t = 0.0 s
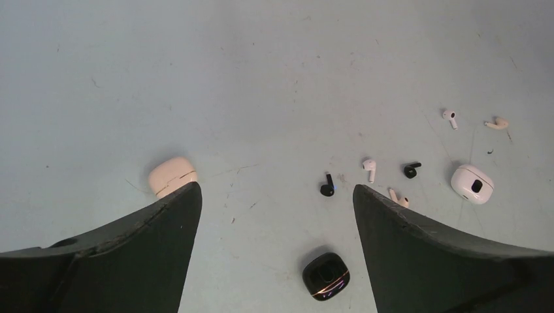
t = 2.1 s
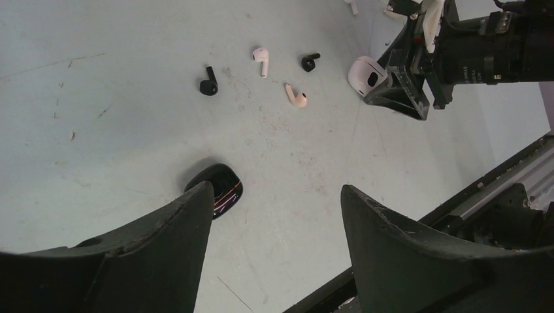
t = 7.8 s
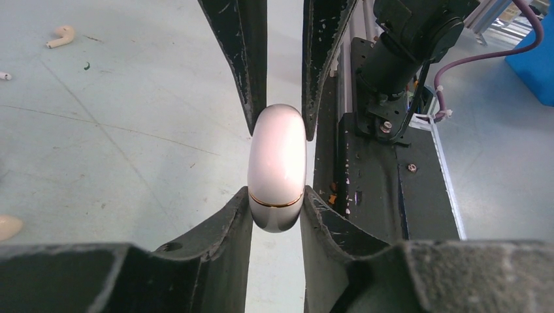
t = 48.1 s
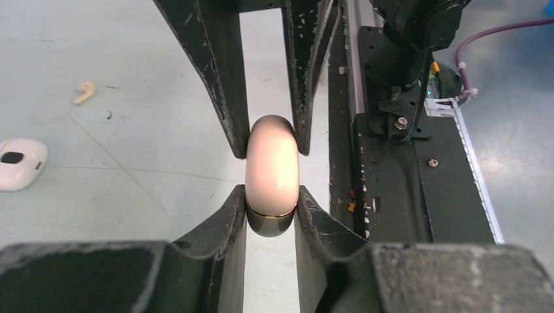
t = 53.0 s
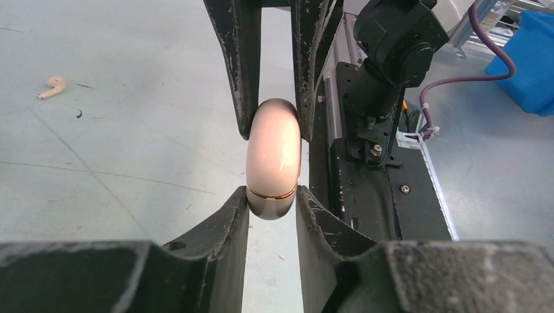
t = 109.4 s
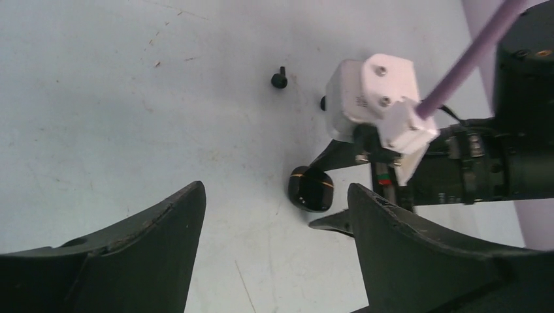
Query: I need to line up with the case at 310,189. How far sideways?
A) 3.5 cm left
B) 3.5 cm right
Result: B) 3.5 cm right
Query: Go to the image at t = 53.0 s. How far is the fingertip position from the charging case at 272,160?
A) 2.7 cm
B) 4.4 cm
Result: B) 4.4 cm
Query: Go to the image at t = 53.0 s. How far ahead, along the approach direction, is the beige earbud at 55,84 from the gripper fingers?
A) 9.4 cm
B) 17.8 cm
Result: B) 17.8 cm
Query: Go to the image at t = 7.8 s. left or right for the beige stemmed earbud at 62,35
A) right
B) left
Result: B) left
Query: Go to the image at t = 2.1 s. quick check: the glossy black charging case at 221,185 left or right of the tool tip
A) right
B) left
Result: B) left
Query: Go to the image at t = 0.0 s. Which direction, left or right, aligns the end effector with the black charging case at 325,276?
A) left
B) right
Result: B) right
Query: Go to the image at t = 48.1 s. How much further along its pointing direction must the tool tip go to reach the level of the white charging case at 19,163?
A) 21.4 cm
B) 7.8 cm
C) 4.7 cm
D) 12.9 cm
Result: B) 7.8 cm
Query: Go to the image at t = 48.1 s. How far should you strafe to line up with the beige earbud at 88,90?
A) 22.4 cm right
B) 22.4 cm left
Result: B) 22.4 cm left
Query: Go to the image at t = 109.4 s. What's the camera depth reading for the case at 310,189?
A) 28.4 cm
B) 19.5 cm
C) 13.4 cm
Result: A) 28.4 cm
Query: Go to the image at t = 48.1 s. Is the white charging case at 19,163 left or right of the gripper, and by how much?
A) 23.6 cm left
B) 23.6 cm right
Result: A) 23.6 cm left
